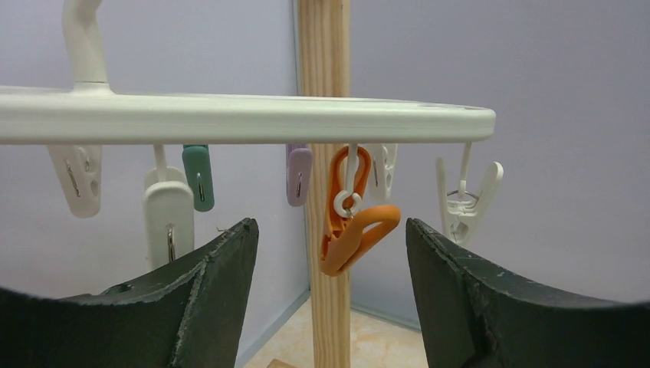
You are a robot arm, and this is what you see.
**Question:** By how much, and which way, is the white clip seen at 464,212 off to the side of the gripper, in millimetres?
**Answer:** 65 to the right

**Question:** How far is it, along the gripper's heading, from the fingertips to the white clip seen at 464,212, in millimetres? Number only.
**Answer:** 12

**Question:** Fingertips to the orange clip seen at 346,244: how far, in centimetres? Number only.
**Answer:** 2.0

